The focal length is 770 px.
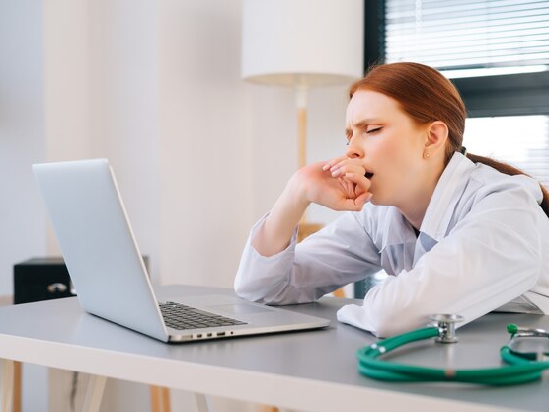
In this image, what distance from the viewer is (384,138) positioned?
1.29 meters

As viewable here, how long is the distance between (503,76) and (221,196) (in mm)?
1117

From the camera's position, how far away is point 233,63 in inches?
118

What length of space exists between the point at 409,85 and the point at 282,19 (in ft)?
4.00

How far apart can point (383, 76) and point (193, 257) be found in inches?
64.4

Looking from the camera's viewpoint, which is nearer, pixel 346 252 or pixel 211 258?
pixel 346 252

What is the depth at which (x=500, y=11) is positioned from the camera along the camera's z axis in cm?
268

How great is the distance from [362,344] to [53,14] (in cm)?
209

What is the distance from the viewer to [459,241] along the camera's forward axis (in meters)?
1.03

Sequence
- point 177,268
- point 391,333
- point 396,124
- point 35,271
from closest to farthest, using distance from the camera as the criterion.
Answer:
1. point 391,333
2. point 396,124
3. point 35,271
4. point 177,268

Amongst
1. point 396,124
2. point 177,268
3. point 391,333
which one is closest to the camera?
point 391,333

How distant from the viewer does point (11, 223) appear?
2.70 metres

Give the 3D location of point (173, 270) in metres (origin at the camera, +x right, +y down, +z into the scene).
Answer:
(-0.36, 0.23, 2.75)

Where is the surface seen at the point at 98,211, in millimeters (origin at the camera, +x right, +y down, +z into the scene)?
(-223, 7, 979)

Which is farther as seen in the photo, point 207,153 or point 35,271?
point 207,153

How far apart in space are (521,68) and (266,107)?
0.96m

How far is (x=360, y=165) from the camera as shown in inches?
50.4

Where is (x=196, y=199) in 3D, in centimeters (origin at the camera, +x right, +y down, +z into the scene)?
(-29, -3, 287)

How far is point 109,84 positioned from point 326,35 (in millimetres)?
837

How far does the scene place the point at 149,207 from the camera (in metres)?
2.72

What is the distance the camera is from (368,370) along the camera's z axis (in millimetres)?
745

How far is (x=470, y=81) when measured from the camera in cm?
273

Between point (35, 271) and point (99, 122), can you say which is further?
point (99, 122)
